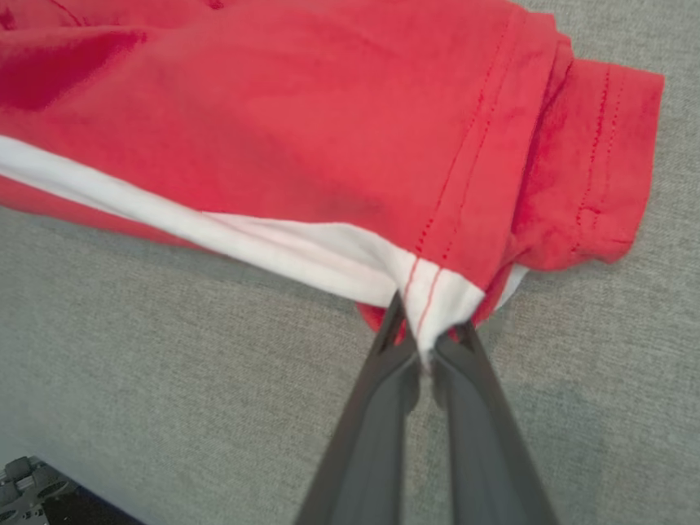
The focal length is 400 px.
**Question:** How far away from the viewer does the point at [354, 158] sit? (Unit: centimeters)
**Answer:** Close to 11.7 centimeters.

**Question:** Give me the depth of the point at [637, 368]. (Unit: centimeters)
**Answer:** About 11.7 centimeters from the camera.

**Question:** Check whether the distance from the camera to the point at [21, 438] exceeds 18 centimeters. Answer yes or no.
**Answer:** Yes.

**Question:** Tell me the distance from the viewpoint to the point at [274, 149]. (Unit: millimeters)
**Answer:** The depth is 127 millimeters.

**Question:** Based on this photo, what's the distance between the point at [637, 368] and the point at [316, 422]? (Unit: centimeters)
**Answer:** I'd say 11.4 centimeters.

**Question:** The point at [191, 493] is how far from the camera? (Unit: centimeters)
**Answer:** Maybe 17.8 centimeters.

